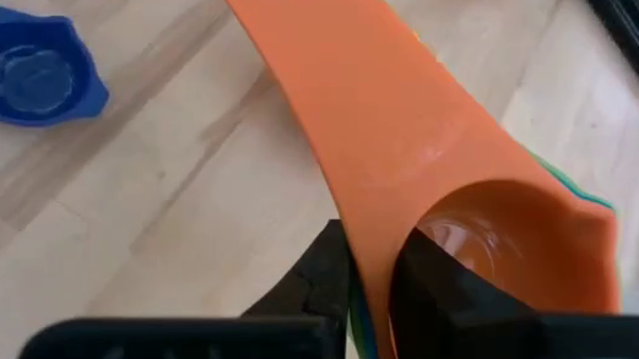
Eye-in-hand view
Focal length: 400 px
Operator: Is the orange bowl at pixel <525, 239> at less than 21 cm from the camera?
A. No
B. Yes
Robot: B
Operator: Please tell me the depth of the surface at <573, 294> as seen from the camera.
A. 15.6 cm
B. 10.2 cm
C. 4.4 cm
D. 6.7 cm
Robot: B
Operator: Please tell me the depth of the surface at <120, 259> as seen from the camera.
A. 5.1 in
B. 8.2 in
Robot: B
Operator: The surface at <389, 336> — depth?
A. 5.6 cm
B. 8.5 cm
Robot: B
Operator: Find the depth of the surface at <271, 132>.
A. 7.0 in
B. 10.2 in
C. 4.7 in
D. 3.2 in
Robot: B
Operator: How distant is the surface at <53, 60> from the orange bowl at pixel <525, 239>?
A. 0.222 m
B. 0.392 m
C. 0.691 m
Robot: A
